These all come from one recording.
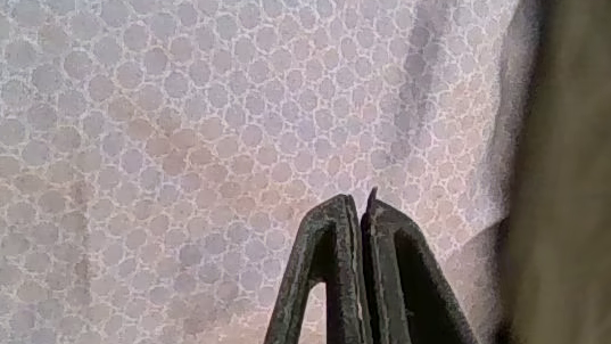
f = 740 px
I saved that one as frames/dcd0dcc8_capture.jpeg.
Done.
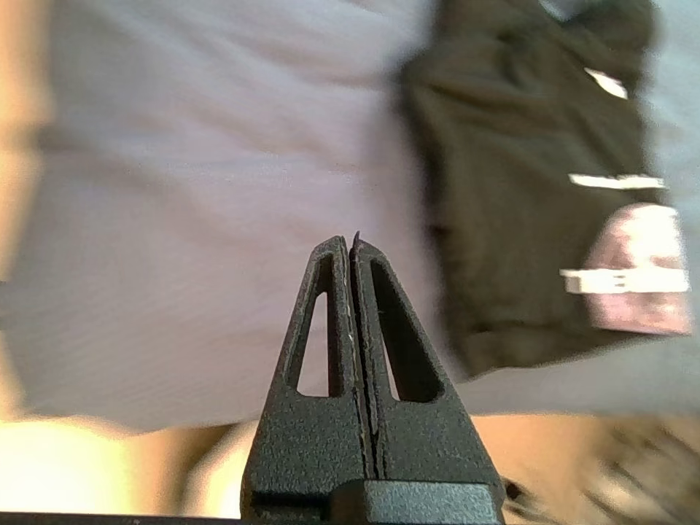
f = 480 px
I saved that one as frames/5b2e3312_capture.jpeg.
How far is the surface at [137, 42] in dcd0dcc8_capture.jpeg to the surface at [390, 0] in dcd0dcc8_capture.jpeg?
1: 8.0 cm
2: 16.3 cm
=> 1: 8.0 cm
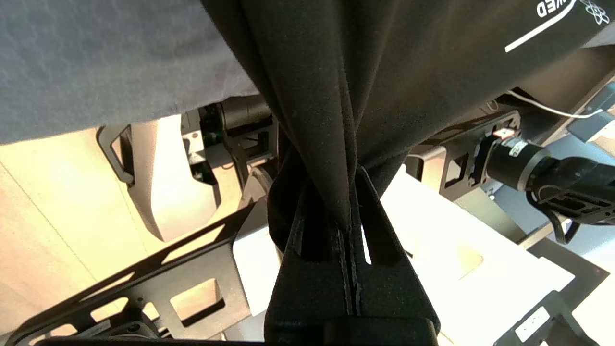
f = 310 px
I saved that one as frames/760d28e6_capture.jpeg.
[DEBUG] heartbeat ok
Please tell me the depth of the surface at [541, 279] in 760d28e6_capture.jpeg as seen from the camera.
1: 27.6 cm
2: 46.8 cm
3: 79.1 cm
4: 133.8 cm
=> 1: 27.6 cm
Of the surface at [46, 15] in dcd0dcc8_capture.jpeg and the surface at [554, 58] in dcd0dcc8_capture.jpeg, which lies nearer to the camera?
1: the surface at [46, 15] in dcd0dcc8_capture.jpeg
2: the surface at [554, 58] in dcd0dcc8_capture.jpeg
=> 1: the surface at [46, 15] in dcd0dcc8_capture.jpeg
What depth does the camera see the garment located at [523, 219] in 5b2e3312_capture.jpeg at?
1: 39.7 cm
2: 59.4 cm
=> 1: 39.7 cm
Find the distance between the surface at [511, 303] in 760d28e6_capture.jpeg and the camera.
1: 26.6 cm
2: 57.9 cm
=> 1: 26.6 cm
